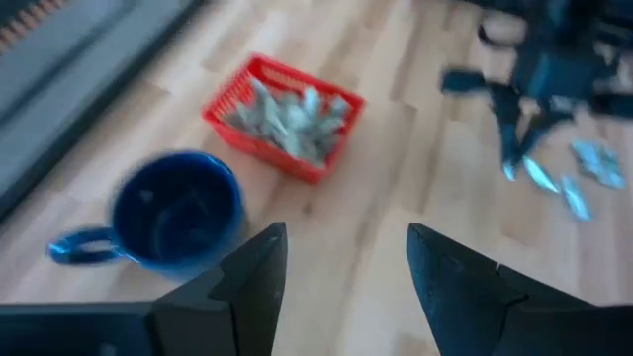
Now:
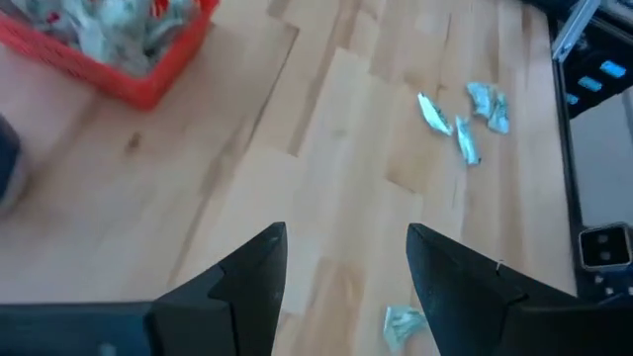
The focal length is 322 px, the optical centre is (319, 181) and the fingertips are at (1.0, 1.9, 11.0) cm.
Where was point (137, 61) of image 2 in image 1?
[310, 151]
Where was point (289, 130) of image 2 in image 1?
[416, 193]
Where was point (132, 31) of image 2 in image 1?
[308, 131]
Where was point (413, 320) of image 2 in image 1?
out of view
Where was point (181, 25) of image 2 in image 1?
[339, 124]
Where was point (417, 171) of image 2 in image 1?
[528, 226]
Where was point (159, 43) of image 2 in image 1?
[323, 136]
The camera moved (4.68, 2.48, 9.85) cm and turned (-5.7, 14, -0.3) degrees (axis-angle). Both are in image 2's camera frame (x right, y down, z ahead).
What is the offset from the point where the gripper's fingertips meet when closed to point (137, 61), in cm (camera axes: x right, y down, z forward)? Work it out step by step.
Match in image 1: (310, 151)
Lens distortion: small
With the camera's turn undone = (310, 151) rotated by (5.7, -14, 0.3) degrees = (229, 116)
Disparity in x = 229 - 137 = 92 px
Pixels from centre = 229 - 319 = -90 px
Depth = (focal length × move right - pixels from centre × move ahead) / disparity = (322 × 4.68 - (-90) × 9.85) / 92 = (1506.96 - (-886.5)) / 92 = 2393.46 / 92 = 26.0 cm
Right of the camera ≈ -14.8 cm
Down from the camera ≈ -9.8 cm
Offset = (right, down, depth) - fingertips = (-14.8, -9.8, 26.0) - (1.0, 1.9, 11.0) = (-15.8, -11.7, 15.0) cm
Between the fingers? no
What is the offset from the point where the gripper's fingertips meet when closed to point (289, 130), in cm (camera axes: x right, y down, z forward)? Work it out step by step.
Match in image 1: (416, 193)
Lens distortion: small
With the camera's turn undone = (416, 193) rotated by (5.7, -14, 0.3) degrees = (335, 161)
Disparity in x = 335 - 289 = 46 px
Pixels from centre = 335 - 319 = 16 px
Depth = (focal length × move right - pixels from centre × move ahead) / disparity = (322 × 4.68 - 16 × 9.85) / 46 = (1506.96 - 157.6) / 46 = 1349.36 / 46 = 29.3 cm
Right of the camera = (x - centre x) × depth / focal length = (289 - 319) × 29.3 / 322 = -2.7 cm
Down from the camera = (y - centre y) × depth / focal length = (130 - 181) × 29.3 / 322 = -4.6 cm
Offset = (right, down, depth) - fingertips = (-2.7, -4.6, 29.3) - (1.0, 1.9, 11.0) = (-3.7, -6.5, 18.3) cm
Between the fingers? no
